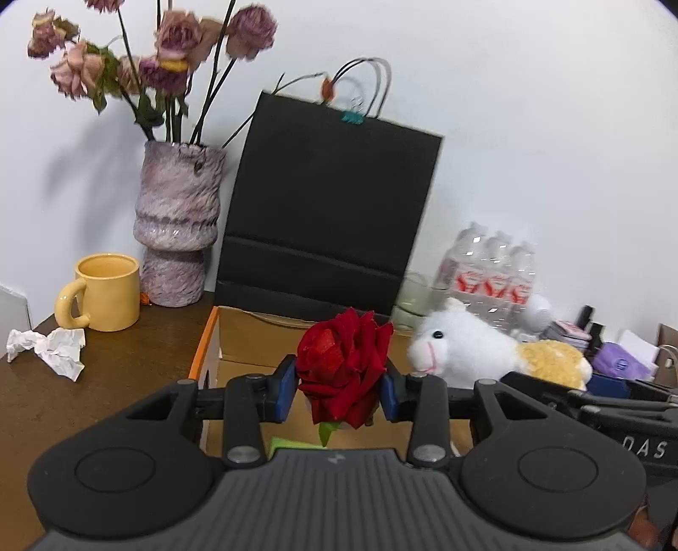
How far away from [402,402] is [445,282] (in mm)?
467

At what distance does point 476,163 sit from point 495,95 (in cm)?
14.4

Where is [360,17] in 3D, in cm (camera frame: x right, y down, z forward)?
(3.9, -44.7, 38.9)

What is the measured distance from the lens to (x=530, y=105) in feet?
1.49

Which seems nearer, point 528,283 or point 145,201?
point 145,201

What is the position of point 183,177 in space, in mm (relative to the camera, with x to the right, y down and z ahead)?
(-198, -138, 357)

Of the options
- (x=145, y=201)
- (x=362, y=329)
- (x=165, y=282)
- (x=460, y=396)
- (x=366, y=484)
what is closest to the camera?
(x=366, y=484)

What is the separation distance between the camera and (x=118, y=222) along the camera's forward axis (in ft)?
1.57

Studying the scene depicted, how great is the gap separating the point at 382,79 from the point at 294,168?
23.2cm

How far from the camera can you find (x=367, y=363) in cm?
12.6

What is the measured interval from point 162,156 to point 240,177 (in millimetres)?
112

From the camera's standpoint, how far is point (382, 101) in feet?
1.47

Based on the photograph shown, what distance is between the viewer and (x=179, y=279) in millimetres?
422

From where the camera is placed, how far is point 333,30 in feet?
1.30

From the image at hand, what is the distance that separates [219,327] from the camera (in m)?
0.34

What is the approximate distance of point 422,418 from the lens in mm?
75

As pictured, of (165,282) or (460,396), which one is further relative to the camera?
(165,282)

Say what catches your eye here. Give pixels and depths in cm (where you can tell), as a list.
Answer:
- black paper bag (331, 212): 40.3 cm
- yellow mug (105, 293): 30.8 cm
- plush animal (473, 348)
- open cardboard box (254, 339): 35.1 cm
